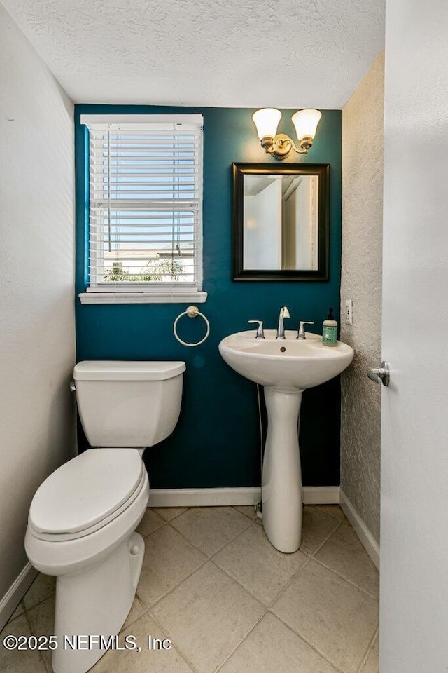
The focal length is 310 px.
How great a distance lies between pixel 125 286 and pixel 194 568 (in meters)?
1.34

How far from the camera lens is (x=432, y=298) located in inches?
21.4

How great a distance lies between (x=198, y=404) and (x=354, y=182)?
1343mm

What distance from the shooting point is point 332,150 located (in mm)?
1590

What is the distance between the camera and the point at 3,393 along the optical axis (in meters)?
1.09

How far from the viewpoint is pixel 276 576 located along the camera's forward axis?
1.26 meters

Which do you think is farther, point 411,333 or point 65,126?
point 65,126

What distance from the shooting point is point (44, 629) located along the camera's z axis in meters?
1.07

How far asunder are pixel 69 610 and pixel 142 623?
275 millimetres

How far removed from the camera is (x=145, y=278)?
1643 mm

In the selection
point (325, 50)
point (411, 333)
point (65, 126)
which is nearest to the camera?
point (411, 333)

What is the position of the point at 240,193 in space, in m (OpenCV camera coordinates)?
(0.08, -0.73, 1.57)

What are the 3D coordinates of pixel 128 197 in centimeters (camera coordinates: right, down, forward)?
(-50, -73, 162)

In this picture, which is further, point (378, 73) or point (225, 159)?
point (225, 159)

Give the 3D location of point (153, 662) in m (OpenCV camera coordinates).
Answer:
(-0.22, 1.02, 0.97)

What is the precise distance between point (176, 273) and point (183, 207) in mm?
348

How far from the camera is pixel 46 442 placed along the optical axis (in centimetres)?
136

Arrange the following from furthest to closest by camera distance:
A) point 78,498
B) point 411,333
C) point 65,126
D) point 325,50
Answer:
point 65,126 → point 325,50 → point 78,498 → point 411,333

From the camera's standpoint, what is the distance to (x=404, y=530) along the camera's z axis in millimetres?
650

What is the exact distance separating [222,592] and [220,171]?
1.88 meters

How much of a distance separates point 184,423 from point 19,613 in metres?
0.93

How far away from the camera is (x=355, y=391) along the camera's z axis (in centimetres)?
150
